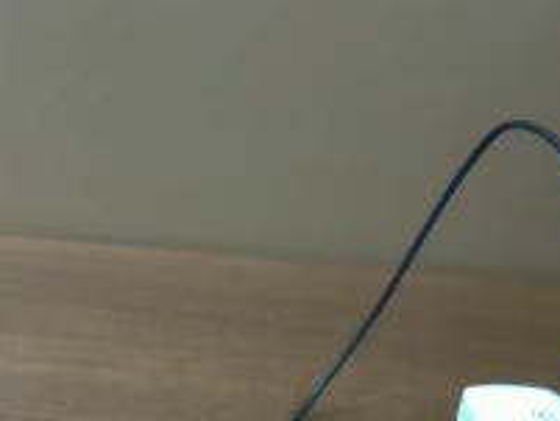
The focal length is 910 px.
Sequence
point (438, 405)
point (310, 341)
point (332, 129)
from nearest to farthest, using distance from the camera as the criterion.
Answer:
point (438, 405)
point (310, 341)
point (332, 129)

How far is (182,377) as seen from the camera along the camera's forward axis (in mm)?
476

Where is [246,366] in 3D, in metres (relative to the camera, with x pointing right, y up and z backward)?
(-0.019, -0.086, -0.494)

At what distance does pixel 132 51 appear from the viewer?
1.930 ft

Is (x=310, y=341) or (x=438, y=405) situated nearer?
(x=438, y=405)

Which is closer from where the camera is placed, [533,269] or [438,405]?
[438,405]

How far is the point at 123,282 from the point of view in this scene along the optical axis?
0.579 meters

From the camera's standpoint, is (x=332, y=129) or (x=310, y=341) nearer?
(x=310, y=341)

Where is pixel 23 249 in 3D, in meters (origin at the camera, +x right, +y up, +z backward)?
(-0.178, -0.027, -0.613)

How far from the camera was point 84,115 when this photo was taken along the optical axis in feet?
1.984

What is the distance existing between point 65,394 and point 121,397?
0.094 ft

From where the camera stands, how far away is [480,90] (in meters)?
0.595

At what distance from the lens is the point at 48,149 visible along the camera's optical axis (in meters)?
0.614

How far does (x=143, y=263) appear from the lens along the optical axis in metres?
0.609

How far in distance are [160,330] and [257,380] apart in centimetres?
7.6

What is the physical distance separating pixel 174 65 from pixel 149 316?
0.546 feet

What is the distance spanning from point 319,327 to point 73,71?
0.763ft

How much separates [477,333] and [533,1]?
0.204 m

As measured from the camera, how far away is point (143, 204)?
627 millimetres

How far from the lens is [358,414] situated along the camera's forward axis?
45.9 cm

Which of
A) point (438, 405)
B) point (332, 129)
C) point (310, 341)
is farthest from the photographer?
point (332, 129)

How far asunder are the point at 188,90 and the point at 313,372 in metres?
0.211

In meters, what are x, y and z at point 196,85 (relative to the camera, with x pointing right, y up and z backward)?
(-0.056, 0.081, -0.595)
